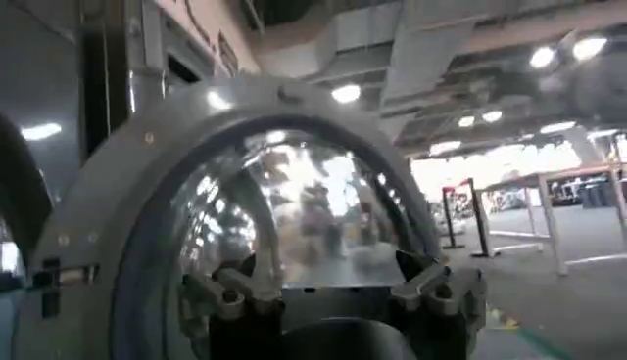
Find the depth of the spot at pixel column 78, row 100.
approx. 359 mm

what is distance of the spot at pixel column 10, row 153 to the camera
approx. 261 mm

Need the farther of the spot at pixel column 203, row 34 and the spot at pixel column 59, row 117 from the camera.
the spot at pixel column 203, row 34

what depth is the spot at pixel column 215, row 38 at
approx. 3246 mm

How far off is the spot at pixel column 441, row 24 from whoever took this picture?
approx. 4830 mm

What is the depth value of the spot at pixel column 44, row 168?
approx. 299 mm

